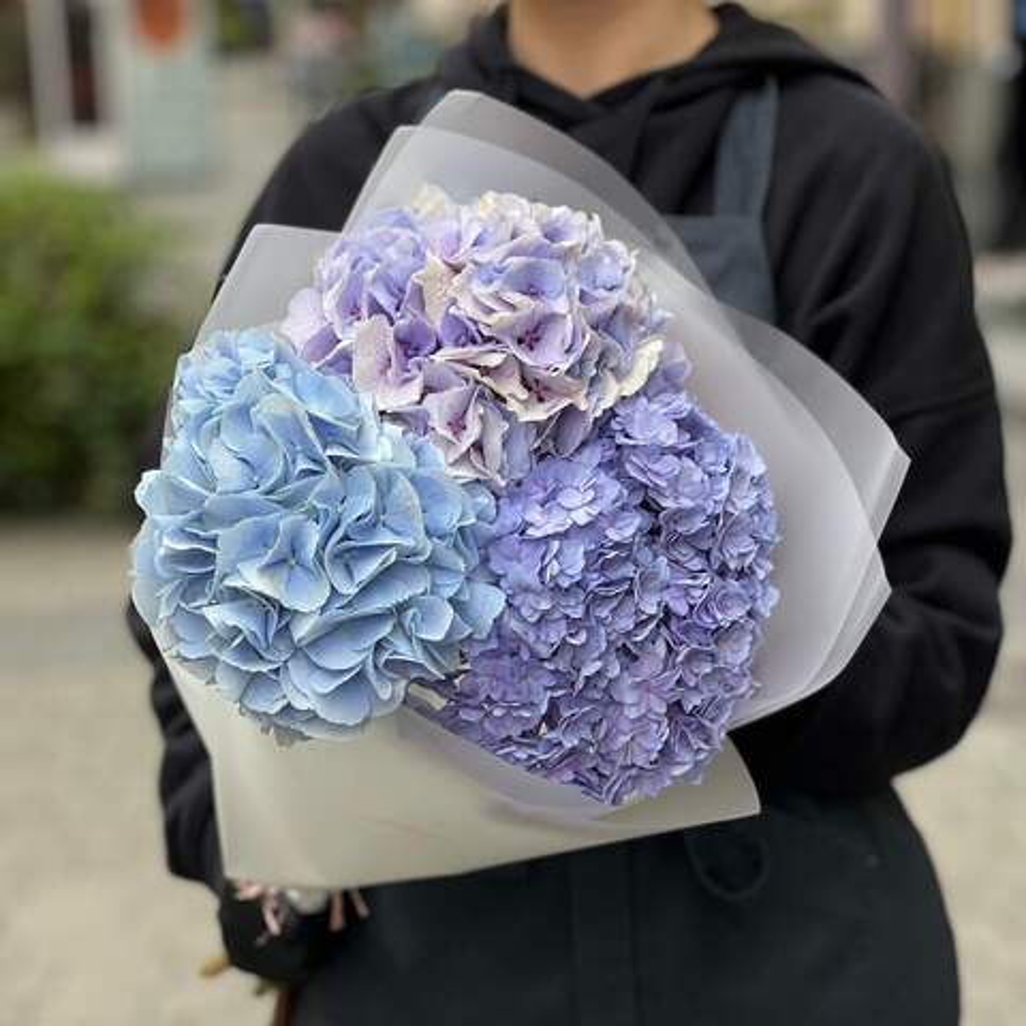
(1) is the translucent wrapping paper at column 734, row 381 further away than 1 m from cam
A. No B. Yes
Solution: B
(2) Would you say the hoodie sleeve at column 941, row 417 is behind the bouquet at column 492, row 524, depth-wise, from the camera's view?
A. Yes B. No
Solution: A
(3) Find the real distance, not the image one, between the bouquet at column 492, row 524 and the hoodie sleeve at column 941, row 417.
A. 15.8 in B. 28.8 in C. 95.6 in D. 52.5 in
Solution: A
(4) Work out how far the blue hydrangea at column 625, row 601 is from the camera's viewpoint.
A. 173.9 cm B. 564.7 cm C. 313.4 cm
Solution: A
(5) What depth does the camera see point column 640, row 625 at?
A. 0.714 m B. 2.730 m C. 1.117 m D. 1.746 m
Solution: D
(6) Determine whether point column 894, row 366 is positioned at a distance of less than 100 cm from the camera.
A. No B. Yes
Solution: A
